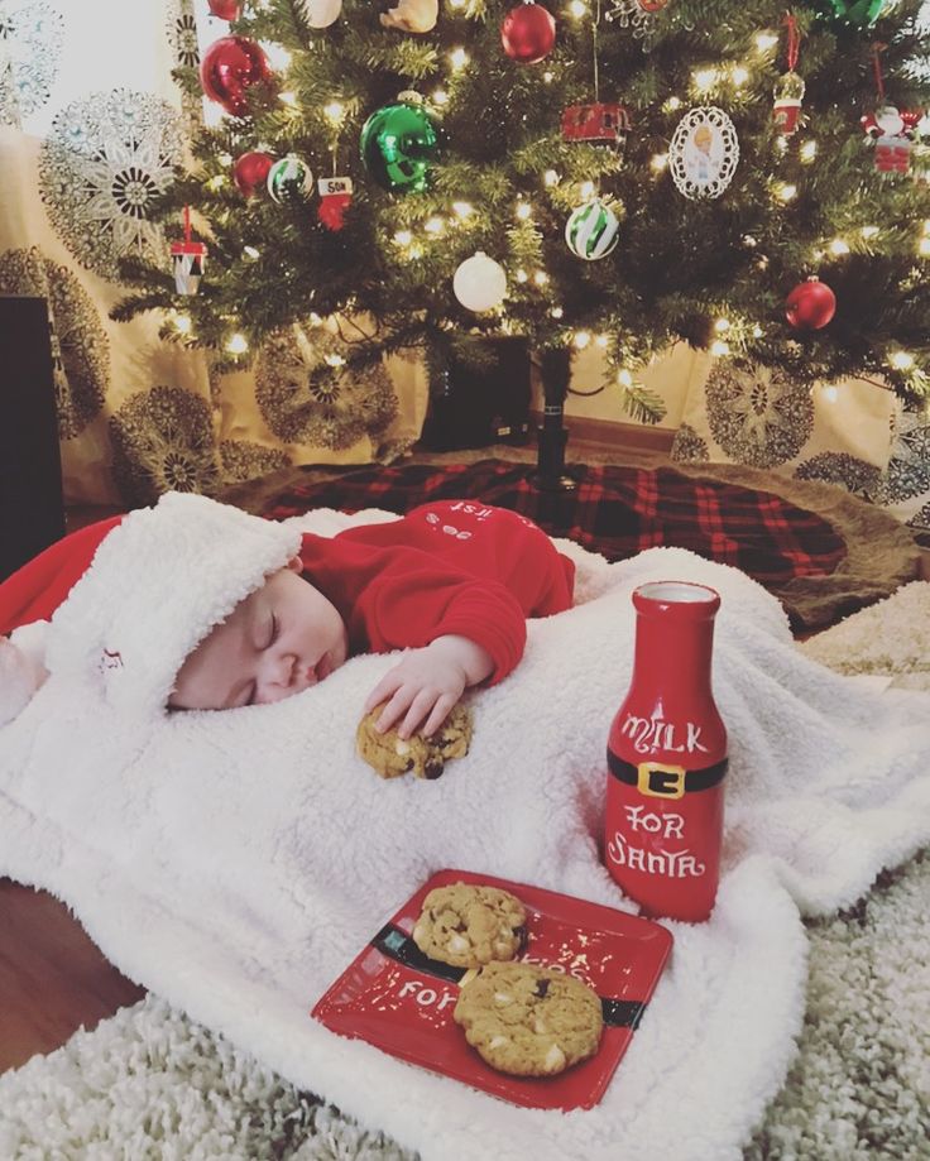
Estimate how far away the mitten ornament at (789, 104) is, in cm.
141.5
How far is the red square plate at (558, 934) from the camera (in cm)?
61.8
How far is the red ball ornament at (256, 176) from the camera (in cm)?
158.3
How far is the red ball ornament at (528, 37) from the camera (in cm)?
126.5
